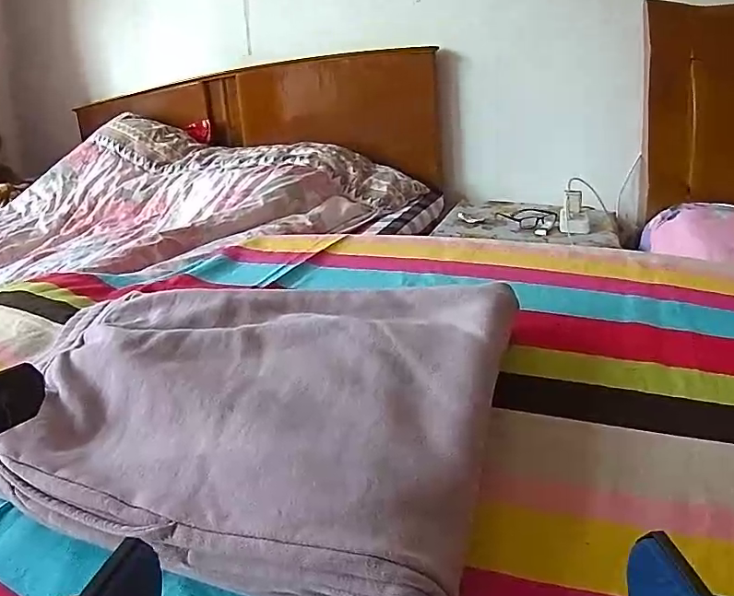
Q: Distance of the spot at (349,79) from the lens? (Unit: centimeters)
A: 171.2cm
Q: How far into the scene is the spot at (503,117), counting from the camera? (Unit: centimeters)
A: 164.0cm
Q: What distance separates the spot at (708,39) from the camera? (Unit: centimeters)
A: 122.6cm
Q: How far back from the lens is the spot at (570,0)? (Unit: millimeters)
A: 1427mm
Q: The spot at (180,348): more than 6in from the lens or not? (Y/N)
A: Y
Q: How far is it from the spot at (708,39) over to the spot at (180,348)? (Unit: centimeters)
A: 154.8cm
